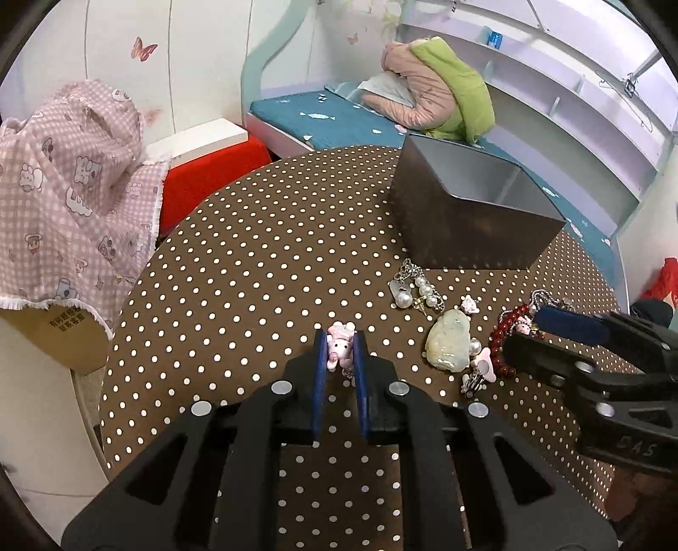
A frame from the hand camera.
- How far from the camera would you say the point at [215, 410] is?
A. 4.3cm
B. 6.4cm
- B
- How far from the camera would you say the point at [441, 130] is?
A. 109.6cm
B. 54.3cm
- A
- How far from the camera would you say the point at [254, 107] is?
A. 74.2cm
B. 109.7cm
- B
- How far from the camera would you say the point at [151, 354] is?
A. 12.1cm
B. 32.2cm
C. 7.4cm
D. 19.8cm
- A
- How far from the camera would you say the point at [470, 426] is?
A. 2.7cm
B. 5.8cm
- B
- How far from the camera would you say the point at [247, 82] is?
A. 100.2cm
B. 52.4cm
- A
